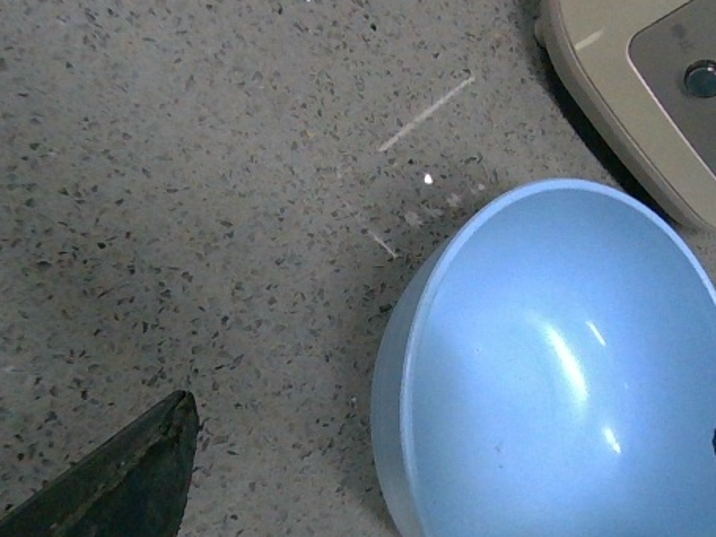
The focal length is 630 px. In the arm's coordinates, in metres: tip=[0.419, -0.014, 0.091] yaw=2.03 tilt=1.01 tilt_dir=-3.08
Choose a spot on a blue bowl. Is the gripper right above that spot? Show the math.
Blue bowl: at (559, 367)
Spot straight below the gripper: (249, 467)
Gap right in the picture: about 0.113 m
Gap up in the picture: about 0.044 m
Picture right, in the arm's axes = (cos(yaw), sin(yaw)) = (cos(2.03), sin(2.03)) = (-0.443, 0.896)
Picture up, in the arm's axes = (-sin(yaw), cos(yaw)) = (-0.896, -0.443)
Move = gap right * picture right + gap up * picture up = 0.113 * (-0.443, 0.896) + 0.044 * (-0.896, -0.443) = (-0.089, 0.082) m
Target = tip + move = (0.419, -0.014) + (-0.089, 0.082) = (0.330, 0.068) m
Distance to move = sqrt((-0.089)^2 + 0.082^2) = 0.121 m
Lined up (within 0.02 m)? 0.121 >= 0.02, so no
